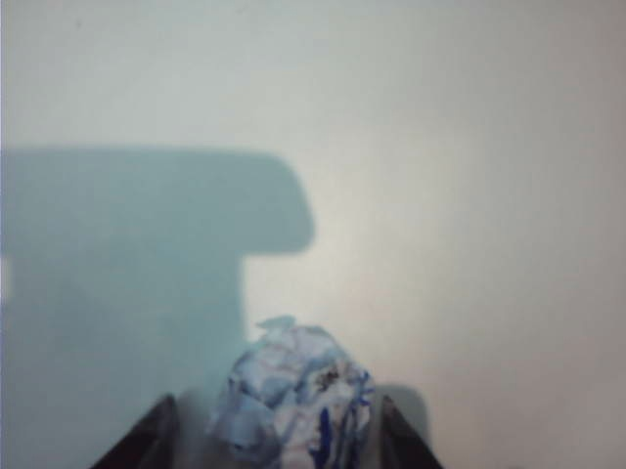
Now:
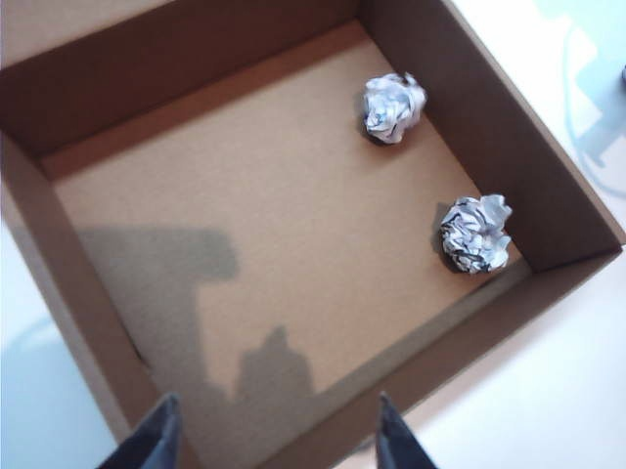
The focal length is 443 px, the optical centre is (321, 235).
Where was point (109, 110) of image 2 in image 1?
out of view
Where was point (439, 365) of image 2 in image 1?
out of view
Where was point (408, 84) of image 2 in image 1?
out of view
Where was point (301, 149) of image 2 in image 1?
out of view
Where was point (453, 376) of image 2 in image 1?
out of view
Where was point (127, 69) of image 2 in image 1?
out of view
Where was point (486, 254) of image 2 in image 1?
out of view
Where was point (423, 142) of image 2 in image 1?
out of view
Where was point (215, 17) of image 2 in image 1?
out of view
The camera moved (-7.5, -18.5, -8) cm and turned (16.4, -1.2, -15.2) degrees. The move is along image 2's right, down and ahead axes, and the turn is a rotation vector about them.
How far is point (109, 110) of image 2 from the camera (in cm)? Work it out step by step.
Same point in image 1: out of view, so can't triangulate
Depth by eye ~ 22.4 cm
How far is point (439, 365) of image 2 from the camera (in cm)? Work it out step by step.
Same point in image 1: out of view, so can't triangulate
Depth by eye ~ 19.0 cm
